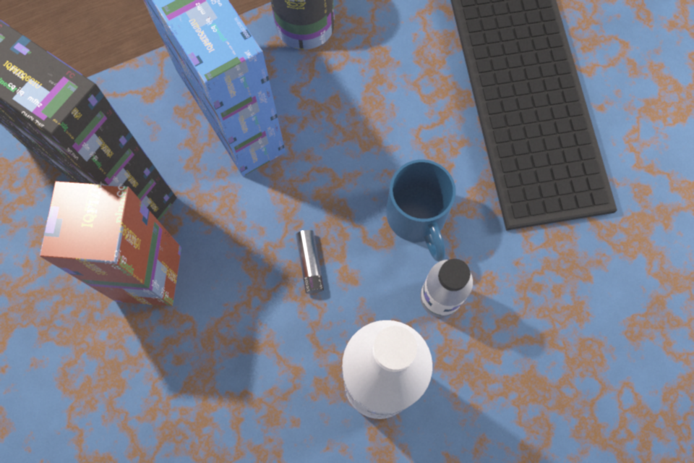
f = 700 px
Looking at this photo, what's the depth of the mug located at (422, 200)? Roughly is fine. Don't use digits.
=> eighty-three centimetres
Tell me which of the battery located at (309, 262) and the box located at (111, 243) sits nearer to the lens.
=> the box
Which is the more distant of the bottle located at (446, 287) and the spot at pixel (489, 299)?
=> the spot at pixel (489, 299)
Depth reading at the spot at pixel (38, 335)? Roughly is fine. Don't use digits.
=> seventy-nine centimetres
In this picture, how far from the camera is the spot at pixel (250, 332)? Roughly is fine. Don't use digits.
=> seventy-nine centimetres
What depth would a depth sensor at the camera report for the spot at pixel (58, 288)? Roughly is fine. Don't use digits.
=> eighty-one centimetres
